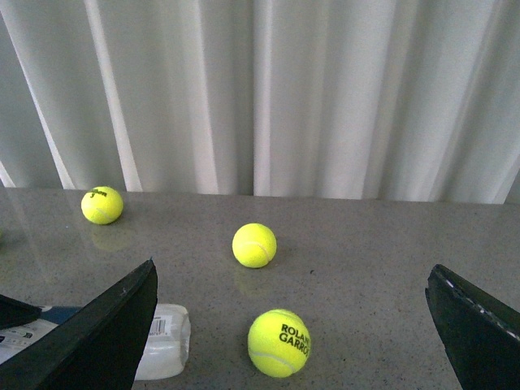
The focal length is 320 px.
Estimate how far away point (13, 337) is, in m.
0.28
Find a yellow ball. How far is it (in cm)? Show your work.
Location: (279, 337)
Edge pixels: (250, 357), (306, 329)
Apparent span = √((306 - 250)² + (357 - 329)²) = 63 px
True span ≈ 6.5 cm
Depth = focal length × true span / apparent span = 320 × 6.5 / 63 = 33.0 cm
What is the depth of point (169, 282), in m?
0.47
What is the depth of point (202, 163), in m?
0.68
